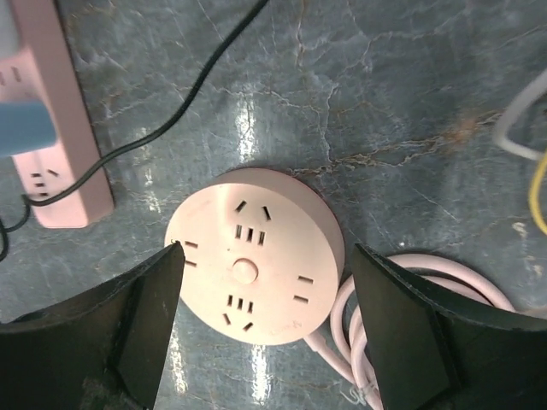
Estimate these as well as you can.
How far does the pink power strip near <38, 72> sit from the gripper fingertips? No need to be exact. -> 16 centimetres
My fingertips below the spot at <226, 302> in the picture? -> no
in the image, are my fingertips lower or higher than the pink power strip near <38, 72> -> lower
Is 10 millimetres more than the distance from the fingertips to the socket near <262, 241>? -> no
